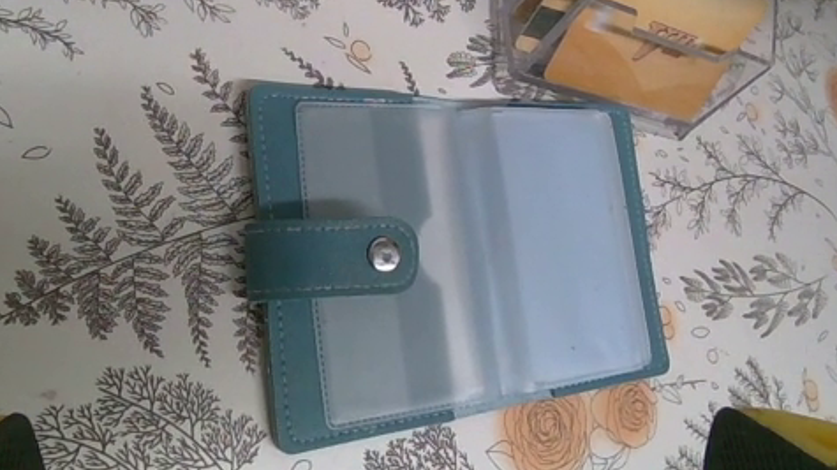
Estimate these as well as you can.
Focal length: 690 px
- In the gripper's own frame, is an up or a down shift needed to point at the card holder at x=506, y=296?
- down
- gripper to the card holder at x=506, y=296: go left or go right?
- right
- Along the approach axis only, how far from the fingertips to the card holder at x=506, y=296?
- roughly 11.6 cm
